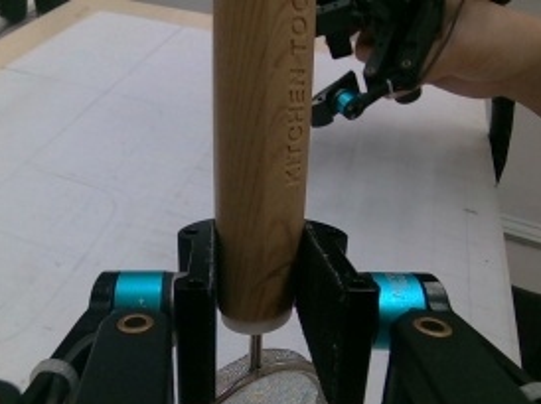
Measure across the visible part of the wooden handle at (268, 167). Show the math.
Actual span ~ 1.9 cm
Edge pixels: (216, 167), (305, 167)
Apparent span = 305 - 216 = 89 px
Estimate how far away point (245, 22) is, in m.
0.083
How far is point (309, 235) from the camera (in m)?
0.088
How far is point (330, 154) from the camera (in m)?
0.385
